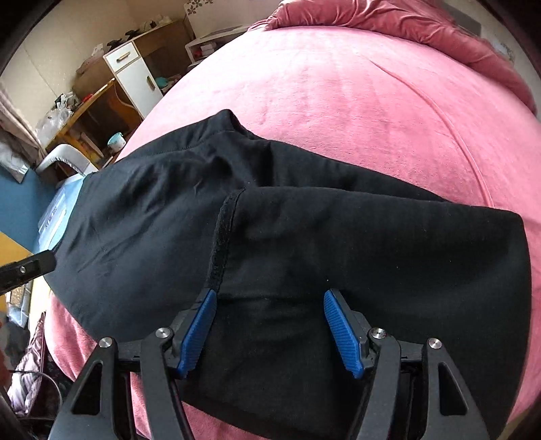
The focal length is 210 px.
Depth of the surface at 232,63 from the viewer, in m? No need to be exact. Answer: Approx. 0.36m
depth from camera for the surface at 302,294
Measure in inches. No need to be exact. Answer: Approx. 5in
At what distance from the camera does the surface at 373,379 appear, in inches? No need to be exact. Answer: Approx. 2in
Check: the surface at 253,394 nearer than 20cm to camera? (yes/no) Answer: Yes
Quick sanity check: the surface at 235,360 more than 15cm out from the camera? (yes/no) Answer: No
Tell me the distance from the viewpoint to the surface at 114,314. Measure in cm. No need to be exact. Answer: Approx. 14cm
